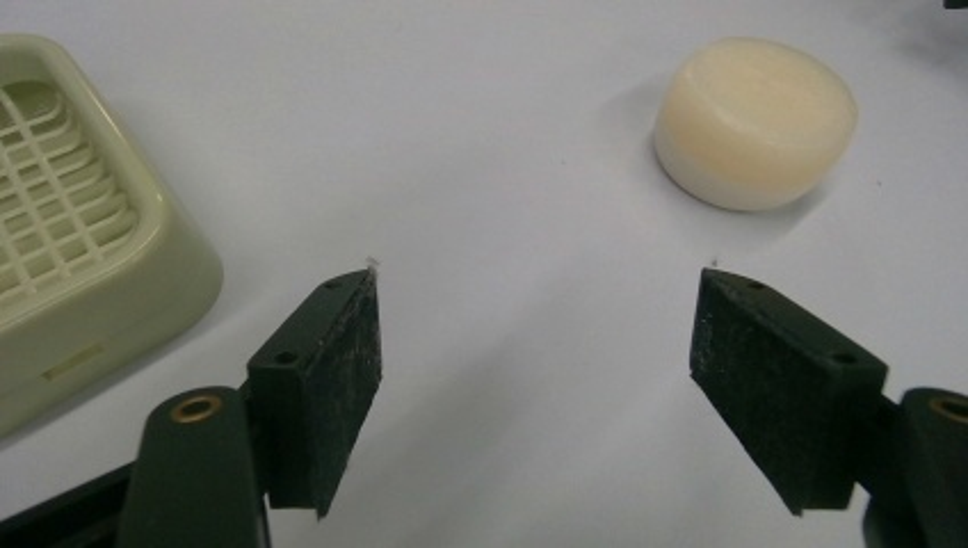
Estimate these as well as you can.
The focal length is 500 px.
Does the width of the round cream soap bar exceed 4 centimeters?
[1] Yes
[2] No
[1]

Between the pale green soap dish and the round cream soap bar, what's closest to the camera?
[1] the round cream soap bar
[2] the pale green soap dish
[2]

